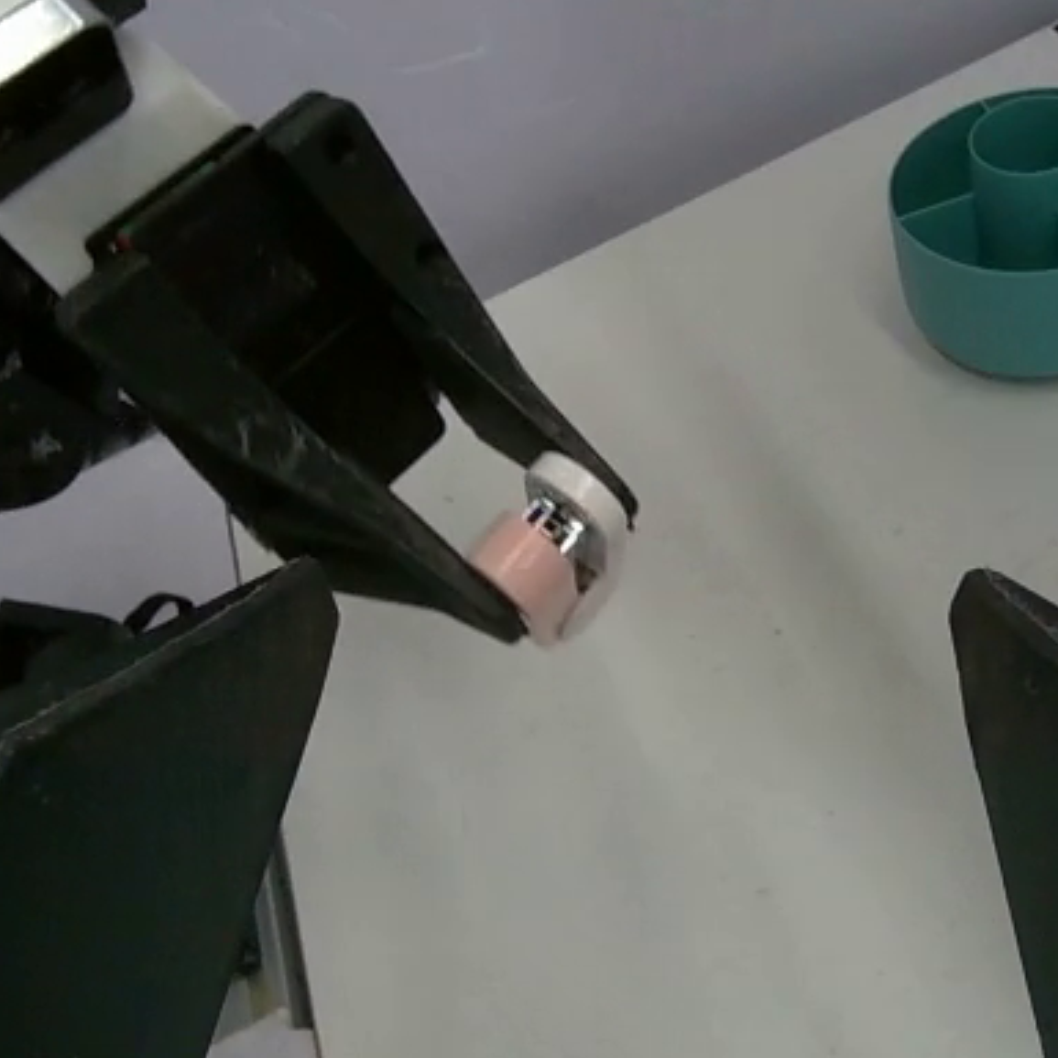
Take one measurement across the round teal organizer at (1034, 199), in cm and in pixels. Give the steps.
Real span ≈ 14.4 cm
Edges: (1040, 92), (1040, 375)
Span in pixels = 375 - 92 = 283 px
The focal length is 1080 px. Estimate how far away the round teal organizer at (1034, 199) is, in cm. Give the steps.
Depth = focal length · real span / span in pixels = 1080 · 14.4 / 283 = 55.0 cm
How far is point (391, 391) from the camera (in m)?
0.30
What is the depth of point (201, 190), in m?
0.24
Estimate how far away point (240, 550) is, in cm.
66.5
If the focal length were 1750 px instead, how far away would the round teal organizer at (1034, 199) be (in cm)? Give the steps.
Depth = focal length · real span / span in pixels = 1750 · 14.4 / 283 = 89.0 cm
